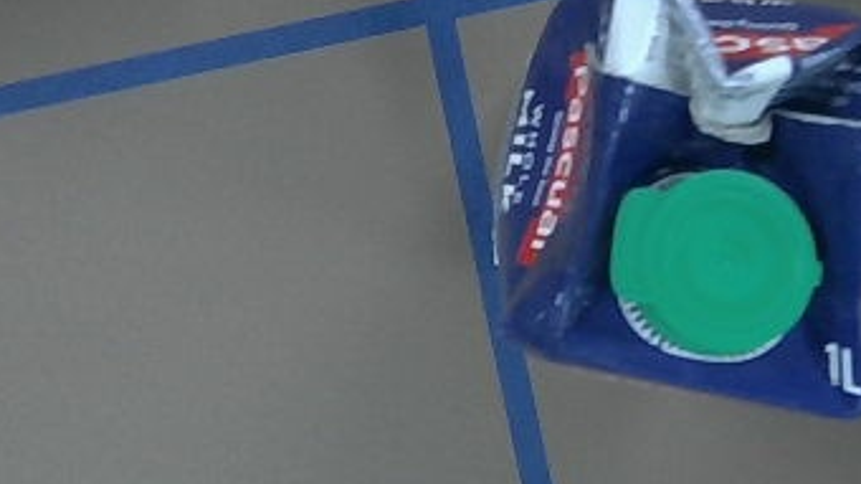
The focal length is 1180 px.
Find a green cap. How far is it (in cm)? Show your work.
Position in the image: (712, 259)
Endpoints: (618, 296), (812, 237)
Apparent size = sqrt((812 - 618)**2 + (296 - 237)**2) = 203 px
Actual size ~ 3.6 cm
Depth = focal length * actual size / apparent size = 1180 * 3.6 / 203 = 20.9 cm
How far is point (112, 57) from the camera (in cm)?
40.0
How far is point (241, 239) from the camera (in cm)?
39.8
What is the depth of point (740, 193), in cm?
20.5
